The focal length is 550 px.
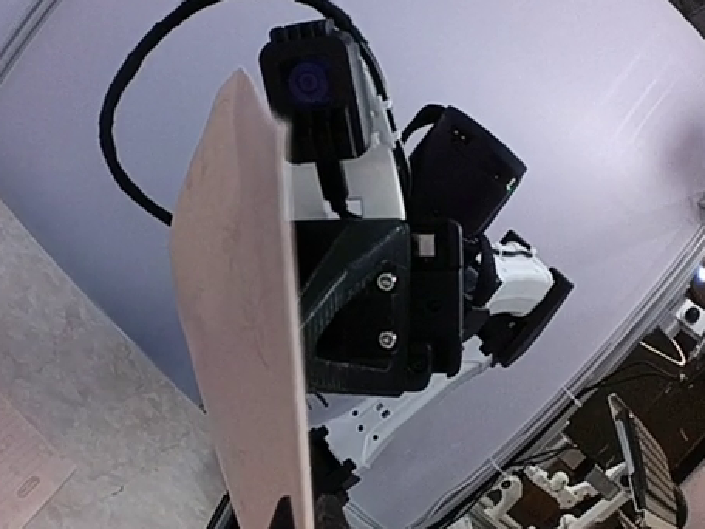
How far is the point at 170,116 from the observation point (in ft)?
2.45

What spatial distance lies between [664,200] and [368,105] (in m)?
0.70

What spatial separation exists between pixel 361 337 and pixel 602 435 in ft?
2.32

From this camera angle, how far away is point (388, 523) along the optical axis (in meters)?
0.81

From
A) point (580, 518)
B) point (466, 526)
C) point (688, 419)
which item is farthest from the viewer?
point (688, 419)

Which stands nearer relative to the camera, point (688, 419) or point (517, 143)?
point (517, 143)

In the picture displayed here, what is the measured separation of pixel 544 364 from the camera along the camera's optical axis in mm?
766

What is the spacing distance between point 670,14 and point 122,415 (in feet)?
3.13

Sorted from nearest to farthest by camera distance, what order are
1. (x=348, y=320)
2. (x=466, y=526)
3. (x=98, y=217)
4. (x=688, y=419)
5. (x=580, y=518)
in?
(x=348, y=320) < (x=98, y=217) < (x=466, y=526) < (x=580, y=518) < (x=688, y=419)

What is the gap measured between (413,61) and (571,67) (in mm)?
233

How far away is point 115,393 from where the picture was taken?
23.33 inches

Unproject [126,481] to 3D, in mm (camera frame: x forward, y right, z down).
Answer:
(490, -224, 222)

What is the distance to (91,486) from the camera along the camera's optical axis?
44.8 centimetres

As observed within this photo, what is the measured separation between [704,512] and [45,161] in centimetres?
487.0

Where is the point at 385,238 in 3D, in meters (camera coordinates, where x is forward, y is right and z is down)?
(0.196, 0.012, -0.009)

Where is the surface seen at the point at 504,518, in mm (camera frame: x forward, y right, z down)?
(1249, 394, 640)

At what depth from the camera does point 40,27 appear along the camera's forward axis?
739 millimetres

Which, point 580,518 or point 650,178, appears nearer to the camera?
point 650,178

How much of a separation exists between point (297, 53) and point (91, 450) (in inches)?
18.42

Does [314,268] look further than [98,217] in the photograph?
No

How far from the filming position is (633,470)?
2.049 feet

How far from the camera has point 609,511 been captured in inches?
46.11

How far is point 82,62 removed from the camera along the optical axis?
2.442 feet
